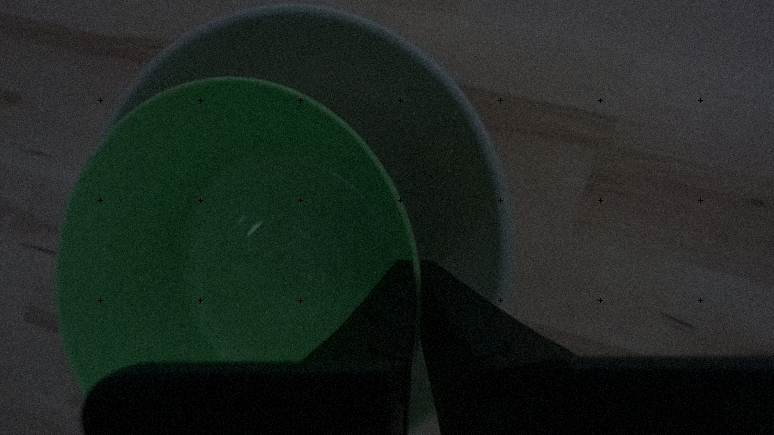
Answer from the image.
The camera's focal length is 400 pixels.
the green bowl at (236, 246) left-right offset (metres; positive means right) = -0.065
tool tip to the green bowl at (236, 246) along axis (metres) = 0.034
